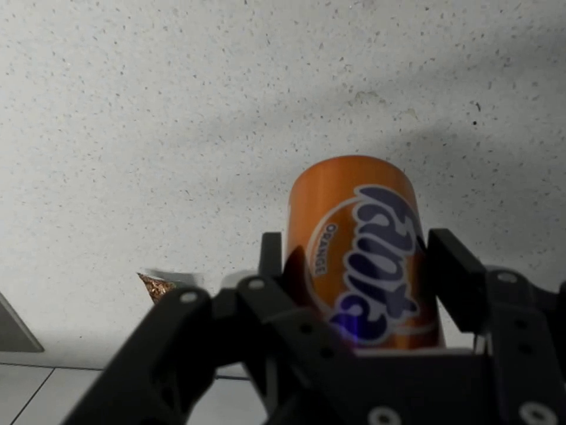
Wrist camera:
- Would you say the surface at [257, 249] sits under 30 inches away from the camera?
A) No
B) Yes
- B
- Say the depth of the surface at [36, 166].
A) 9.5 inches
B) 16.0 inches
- B
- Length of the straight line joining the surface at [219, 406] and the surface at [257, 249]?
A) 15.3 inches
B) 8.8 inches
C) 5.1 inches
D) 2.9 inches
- B
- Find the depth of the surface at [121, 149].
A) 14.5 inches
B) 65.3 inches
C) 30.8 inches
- A
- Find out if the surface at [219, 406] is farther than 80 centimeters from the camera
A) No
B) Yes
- A
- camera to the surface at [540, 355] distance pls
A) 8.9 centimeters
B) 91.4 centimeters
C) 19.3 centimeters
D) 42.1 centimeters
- A
